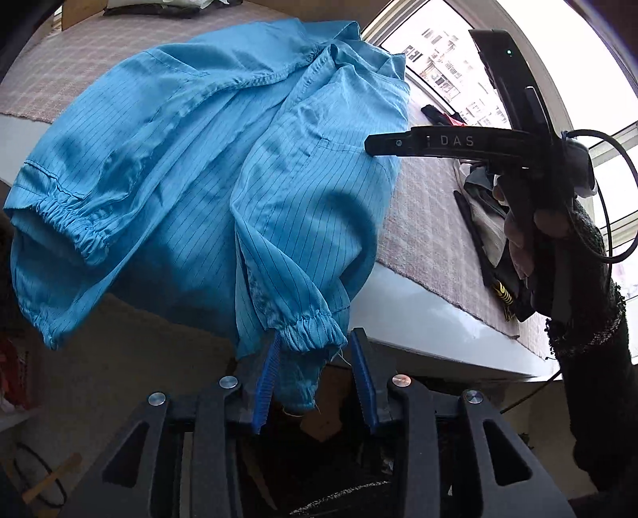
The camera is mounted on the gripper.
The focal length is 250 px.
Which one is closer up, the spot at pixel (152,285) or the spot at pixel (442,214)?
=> spot at pixel (152,285)
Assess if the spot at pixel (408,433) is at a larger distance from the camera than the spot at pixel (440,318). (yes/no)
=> no
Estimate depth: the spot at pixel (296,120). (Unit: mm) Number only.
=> 175
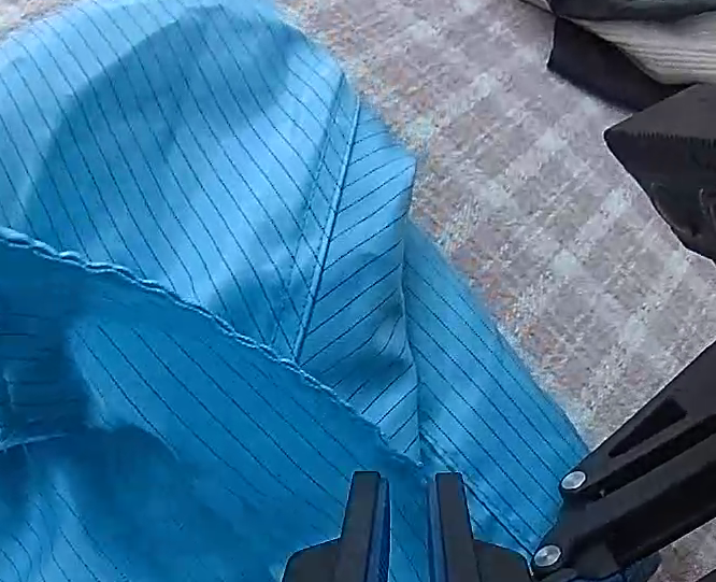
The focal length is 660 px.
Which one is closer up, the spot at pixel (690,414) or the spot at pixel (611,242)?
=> spot at pixel (690,414)
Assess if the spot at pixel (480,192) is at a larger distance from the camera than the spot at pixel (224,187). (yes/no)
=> yes
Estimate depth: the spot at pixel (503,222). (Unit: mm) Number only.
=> 249
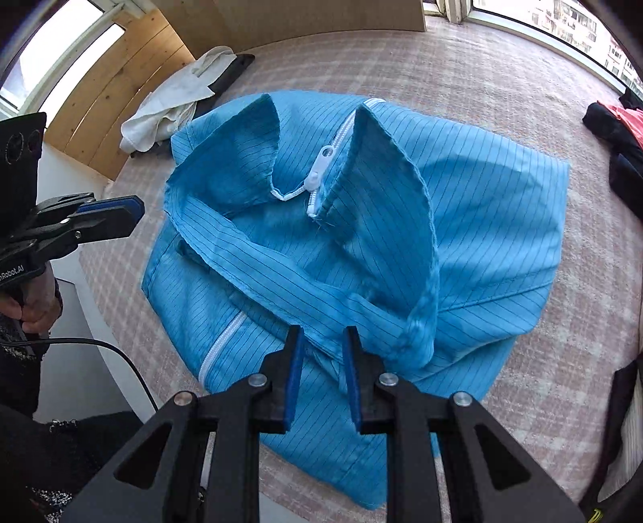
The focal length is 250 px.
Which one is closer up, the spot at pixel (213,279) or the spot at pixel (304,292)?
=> spot at pixel (304,292)
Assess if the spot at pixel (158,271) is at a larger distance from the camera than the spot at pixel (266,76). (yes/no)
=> no
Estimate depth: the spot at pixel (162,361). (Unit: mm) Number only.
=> 218
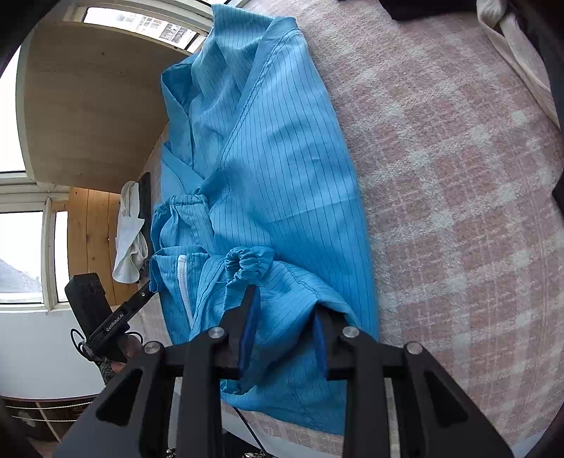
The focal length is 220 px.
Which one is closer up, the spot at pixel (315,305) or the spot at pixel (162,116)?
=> spot at pixel (315,305)
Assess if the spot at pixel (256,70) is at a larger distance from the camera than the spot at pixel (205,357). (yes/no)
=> yes
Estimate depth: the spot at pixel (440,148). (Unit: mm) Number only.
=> 92
